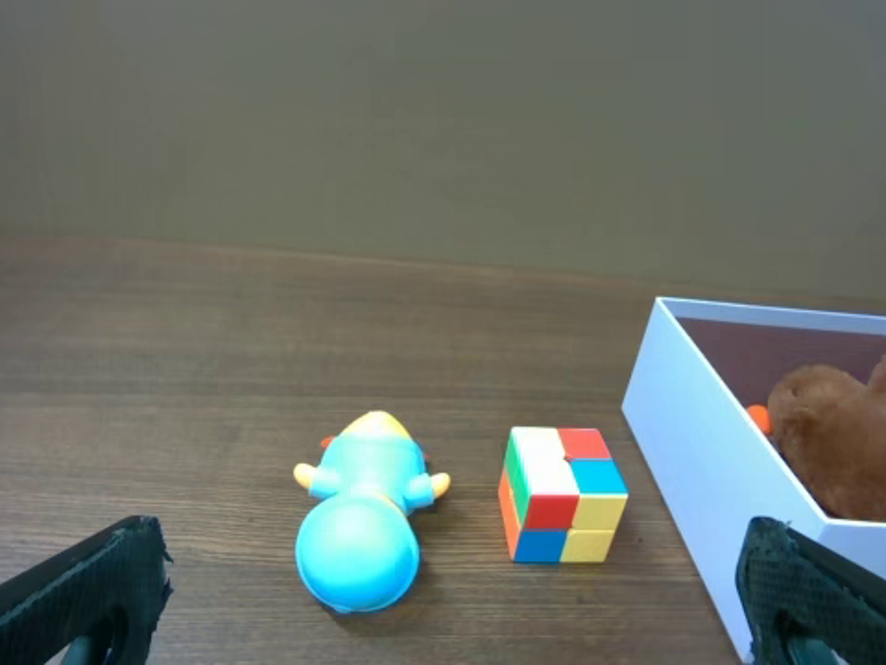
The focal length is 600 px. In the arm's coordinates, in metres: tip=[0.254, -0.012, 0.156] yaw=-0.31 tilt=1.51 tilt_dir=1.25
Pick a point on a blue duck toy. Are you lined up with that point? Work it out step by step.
Blue duck toy: pixel (357, 553)
Spot straight below the gripper: below the picture
Offset right in the picture ≈ -0.025 m
Offset up in the picture ≈ 0.104 m
Picture right, in the arm's axes = (cos(yaw), sin(yaw)) = (cos(-0.31), sin(-0.31)) = (0.952, -0.305)
Picture up, in the arm's axes = (-sin(yaw), cos(yaw)) = (0.305, 0.952)
Move = offset right × picture right + offset up × picture up = -0.025 × (0.952, -0.305) + 0.104 × (0.305, 0.952) = (0.008, 0.107) m
New position = tip + move = (0.254, -0.012) + (0.008, 0.107) = (0.262, 0.095) m
Length of the move = √(0.008² + 0.107²) = 0.107 m
Lined up (within 0.02 m)? 0.107 ≥ 0.02, so no
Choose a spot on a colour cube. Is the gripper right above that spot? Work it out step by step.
Colour cube: pixel (562, 490)
Spot straight below the gripper: below the picture
Offset right in the picture ≈ 0.064 m
Offset up in the picture ≈ 0.143 m
Picture right, in the arm's axes = (cos(yaw), sin(yaw)) = (cos(-0.31), sin(-0.31)) = (0.952, -0.305)
Picture up, in the arm's axes = (-sin(yaw), cos(yaw)) = (0.305, 0.952)
Move = offset right × picture right + offset up × picture up = 0.064 × (0.952, -0.305) + 0.143 × (0.305, 0.952) = (0.105, 0.117) m
New position = tip + move = (0.254, -0.012) + (0.105, 0.117) = (0.359, 0.105) m
Length of the move = √(0.105² + 0.117²) = 0.157 m
Lined up (within 0.02 m)? 0.157 ≥ 0.02, so no
